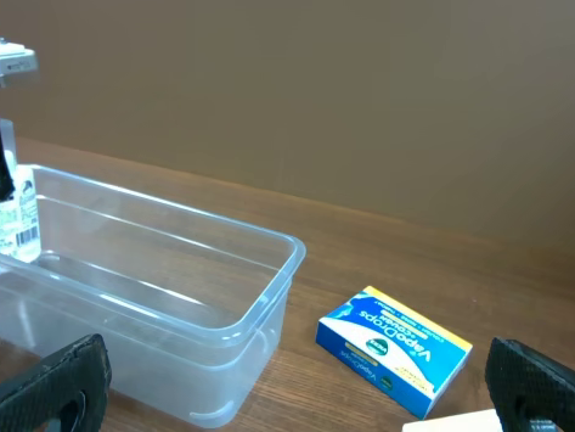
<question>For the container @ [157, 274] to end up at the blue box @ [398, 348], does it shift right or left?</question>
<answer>right</answer>
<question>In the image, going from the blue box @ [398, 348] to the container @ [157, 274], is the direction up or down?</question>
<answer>up</answer>
